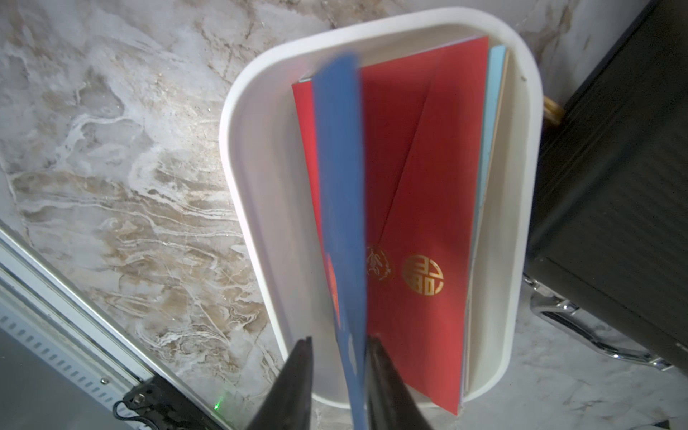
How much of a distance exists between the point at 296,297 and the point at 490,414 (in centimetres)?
28.5

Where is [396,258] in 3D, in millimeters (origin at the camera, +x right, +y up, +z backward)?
(35, -25, -147)

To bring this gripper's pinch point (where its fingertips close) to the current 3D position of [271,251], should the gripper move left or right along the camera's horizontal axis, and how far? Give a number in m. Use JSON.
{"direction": "left", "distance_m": 0.048}

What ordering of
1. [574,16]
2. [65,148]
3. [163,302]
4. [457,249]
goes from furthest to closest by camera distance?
[163,302]
[65,148]
[574,16]
[457,249]

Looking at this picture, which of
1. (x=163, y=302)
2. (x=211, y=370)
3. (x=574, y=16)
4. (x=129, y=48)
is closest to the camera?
(x=574, y=16)

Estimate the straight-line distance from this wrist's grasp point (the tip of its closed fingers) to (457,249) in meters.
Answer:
0.08

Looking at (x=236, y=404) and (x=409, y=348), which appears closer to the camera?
(x=409, y=348)

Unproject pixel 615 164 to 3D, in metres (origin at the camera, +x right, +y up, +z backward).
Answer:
(0.141, 0.023, -0.123)

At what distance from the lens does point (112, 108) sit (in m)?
0.19

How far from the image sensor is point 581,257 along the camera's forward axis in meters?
0.14

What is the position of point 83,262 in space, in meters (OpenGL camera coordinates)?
(-0.265, -0.047, -0.249)

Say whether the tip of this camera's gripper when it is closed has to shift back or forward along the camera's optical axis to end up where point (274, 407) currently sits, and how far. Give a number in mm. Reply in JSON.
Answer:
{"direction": "back", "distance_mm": 33}

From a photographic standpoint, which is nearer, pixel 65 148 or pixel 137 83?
pixel 137 83

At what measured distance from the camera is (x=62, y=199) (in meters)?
0.23

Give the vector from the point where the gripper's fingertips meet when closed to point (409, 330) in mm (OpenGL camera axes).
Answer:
(47, -22, -67)

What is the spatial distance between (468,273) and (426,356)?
70 mm

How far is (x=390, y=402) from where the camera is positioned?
63 millimetres

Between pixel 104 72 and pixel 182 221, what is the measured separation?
0.388 feet

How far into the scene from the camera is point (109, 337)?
11.32 inches

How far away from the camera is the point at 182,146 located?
198 mm

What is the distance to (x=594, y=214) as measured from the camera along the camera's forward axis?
5.10 inches

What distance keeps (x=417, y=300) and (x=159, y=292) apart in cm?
26.3

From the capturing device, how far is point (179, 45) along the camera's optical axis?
0.17 m

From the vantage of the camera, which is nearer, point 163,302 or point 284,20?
point 284,20

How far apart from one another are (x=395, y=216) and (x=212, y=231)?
173 mm

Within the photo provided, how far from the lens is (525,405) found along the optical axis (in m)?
0.28

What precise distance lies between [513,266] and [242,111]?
174mm
